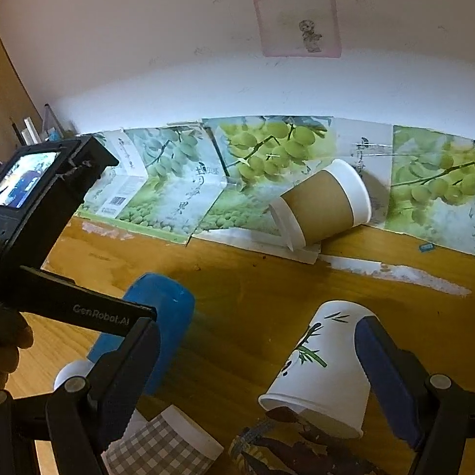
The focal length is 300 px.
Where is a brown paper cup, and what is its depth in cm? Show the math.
Pixel: (331, 202)
Opposite edges: (308, 178), (334, 235)
Size in the image = √((334 - 308)² + (235 - 178)²) = 63 px
Physical size ≈ 5.7 cm
Depth = focal length · physical size / size in the image = 300 · 5.7 / 63 = 27.1 cm
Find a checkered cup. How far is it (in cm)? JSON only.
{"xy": [155, 467], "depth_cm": 14.0}
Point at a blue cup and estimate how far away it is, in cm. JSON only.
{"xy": [174, 301], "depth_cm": 24.6}
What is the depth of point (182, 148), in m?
0.380
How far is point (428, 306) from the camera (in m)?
0.231
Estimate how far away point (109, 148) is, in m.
0.451
